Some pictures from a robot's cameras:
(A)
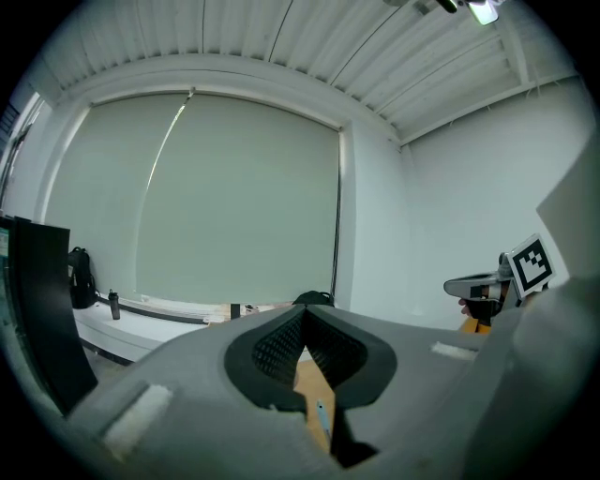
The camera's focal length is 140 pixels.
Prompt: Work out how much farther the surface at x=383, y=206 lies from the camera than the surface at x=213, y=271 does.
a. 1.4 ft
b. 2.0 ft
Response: a.

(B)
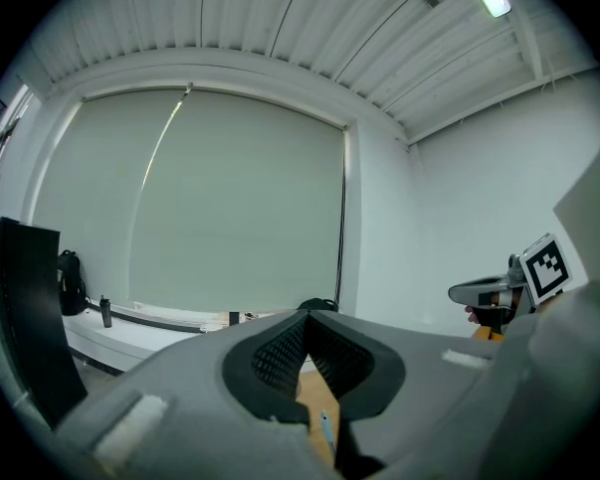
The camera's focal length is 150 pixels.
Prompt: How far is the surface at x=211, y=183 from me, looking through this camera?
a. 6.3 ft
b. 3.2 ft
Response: b.

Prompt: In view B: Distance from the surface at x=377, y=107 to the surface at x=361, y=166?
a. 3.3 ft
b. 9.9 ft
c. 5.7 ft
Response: a.

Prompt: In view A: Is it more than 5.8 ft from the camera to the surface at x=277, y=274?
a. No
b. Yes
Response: a.

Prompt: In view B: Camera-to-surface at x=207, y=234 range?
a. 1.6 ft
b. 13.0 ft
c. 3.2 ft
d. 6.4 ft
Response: c.

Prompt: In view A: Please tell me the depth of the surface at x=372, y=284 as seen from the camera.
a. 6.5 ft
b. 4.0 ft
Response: b.

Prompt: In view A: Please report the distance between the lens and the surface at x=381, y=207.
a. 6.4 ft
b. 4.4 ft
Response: b.

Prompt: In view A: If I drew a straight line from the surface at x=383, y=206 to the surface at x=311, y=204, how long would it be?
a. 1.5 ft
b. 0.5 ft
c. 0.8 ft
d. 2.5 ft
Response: d.

